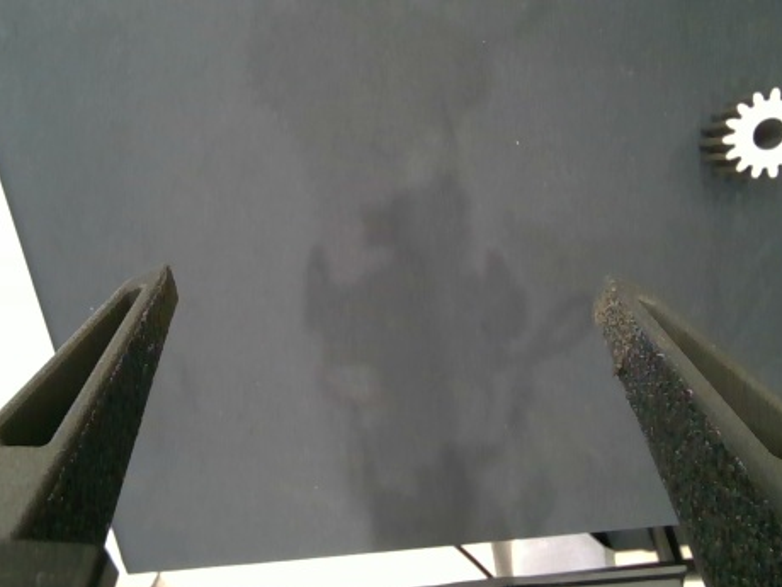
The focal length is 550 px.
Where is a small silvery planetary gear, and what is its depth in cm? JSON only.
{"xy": [760, 135], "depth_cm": 28.0}
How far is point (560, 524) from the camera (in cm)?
35.9
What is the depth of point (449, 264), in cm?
33.2
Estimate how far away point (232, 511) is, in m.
0.390
